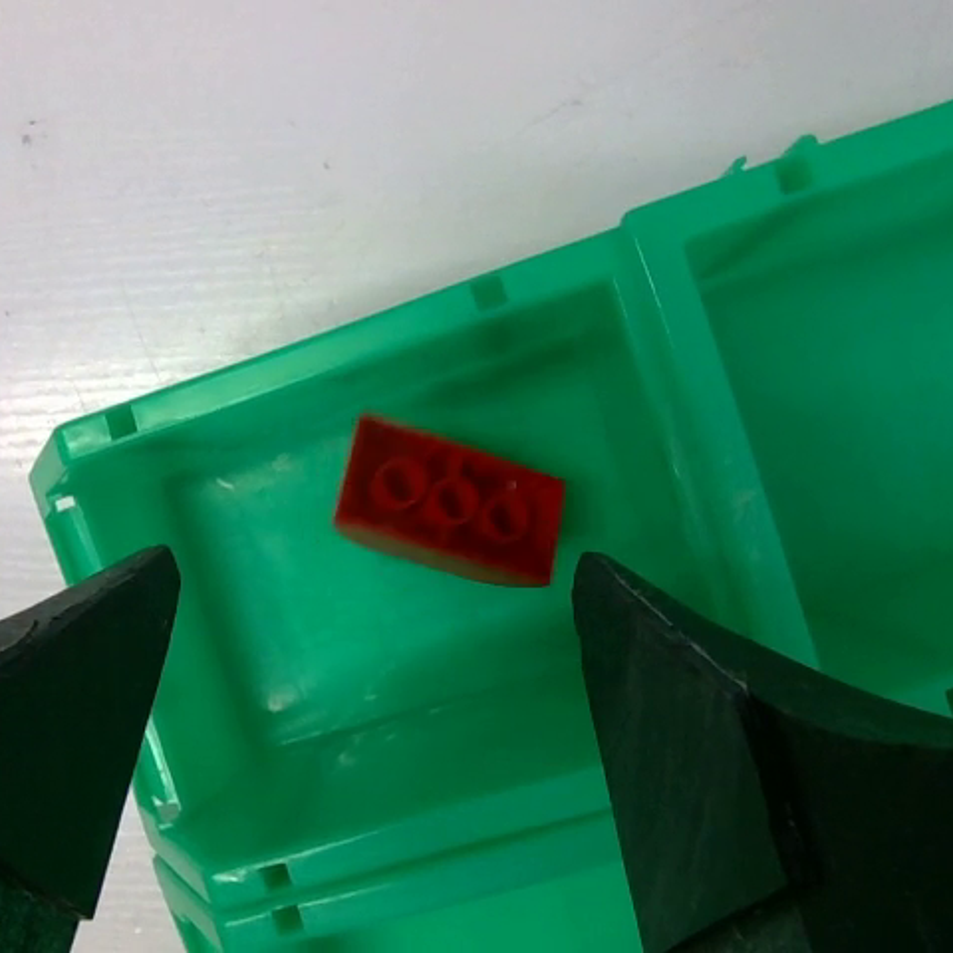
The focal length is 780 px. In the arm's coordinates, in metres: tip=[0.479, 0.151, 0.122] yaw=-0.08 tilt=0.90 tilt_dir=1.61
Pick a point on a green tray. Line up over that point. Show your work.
Green tray: pixel (761, 376)
Going straight down, the gripper lands at: (407, 548)
Gap right in the picture ≈ 0.100 m
Gap up in the picture ≈ 0.049 m
Picture right, in the arm's axes = (cos(yaw), sin(yaw)) = (cos(-0.08), sin(-0.08)) = (0.997, -0.080)
Picture up, in the arm's axes = (-sin(yaw), cos(yaw)) = (0.080, 0.997)
Move = gap right × picture right + gap up × picture up = 0.100 × (0.997, -0.080) + 0.049 × (0.080, 0.997) = (0.104, 0.041) m
New position = tip + move = (0.479, 0.151) + (0.104, 0.041) = (0.583, 0.192) m
Length of the move = √(0.104² + 0.041²) = 0.112 m
Lined up already (within 0.02 m)? 0.112 ≥ 0.02, so no
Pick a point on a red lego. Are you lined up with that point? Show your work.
Red lego: pixel (451, 507)
Going straight down, the gripper lands at: (407, 548)
Gap right in the picture ≈ 0.011 m
Gap up in the picture ≈ 0.011 m
Picture right, in the arm's axes = (cos(yaw), sin(yaw)) = (cos(-0.08), sin(-0.08)) = (0.997, -0.080)
Picture up, in the arm's axes = (-sin(yaw), cos(yaw)) = (0.080, 0.997)
Move = gap right × picture right + gap up × picture up = 0.011 × (0.997, -0.080) + 0.011 × (0.080, 0.997) = (0.012, 0.010) m
New position = tip + move = (0.479, 0.151) + (0.012, 0.010) = (0.491, 0.161) m
Length of the move = √(0.012² + 0.010²) = 0.016 m
Lined up (within 0.02 m)? 0.016 < 0.02, so yes
